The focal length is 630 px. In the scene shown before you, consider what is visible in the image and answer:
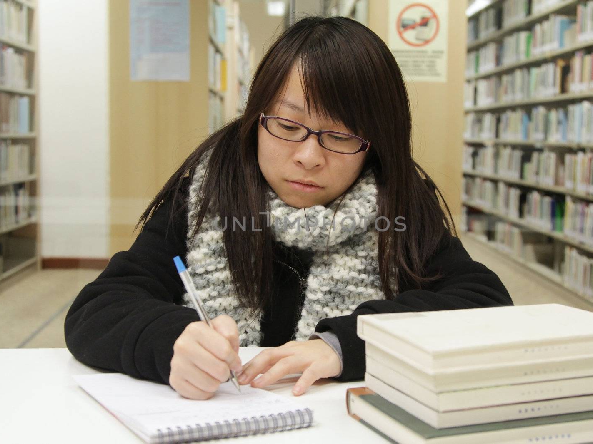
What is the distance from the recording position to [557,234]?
11.8ft

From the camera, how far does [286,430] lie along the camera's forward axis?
2.29 ft

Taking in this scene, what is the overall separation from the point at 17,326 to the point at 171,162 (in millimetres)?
1134

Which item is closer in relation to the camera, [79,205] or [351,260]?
[351,260]

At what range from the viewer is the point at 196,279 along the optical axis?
48.6 inches

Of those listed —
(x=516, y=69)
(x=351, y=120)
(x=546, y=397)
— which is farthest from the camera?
(x=516, y=69)

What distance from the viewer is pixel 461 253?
4.12 ft

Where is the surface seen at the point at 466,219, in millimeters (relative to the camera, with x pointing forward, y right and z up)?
(3583, 977, 14)

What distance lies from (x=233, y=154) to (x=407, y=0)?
1889mm

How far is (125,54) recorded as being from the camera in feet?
9.52

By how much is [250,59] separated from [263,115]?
1.89m

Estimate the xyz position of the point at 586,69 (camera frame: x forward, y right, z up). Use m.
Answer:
(3.41, 1.59, 0.84)

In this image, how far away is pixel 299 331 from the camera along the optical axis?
1222 mm

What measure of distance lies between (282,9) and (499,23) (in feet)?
5.24

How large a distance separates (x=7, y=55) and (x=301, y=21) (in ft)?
7.57

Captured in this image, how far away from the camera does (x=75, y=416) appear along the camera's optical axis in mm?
734

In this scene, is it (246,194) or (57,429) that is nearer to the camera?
(57,429)

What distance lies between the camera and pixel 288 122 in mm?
1124

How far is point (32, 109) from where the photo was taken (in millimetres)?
3047

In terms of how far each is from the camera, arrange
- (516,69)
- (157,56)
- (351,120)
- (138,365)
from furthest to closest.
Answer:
1. (516,69)
2. (157,56)
3. (351,120)
4. (138,365)

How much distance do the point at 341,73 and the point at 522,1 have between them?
317 centimetres

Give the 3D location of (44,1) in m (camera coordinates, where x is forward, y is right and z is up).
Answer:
(3.01, -1.20, 1.05)

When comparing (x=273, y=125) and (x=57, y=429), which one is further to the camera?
(x=273, y=125)
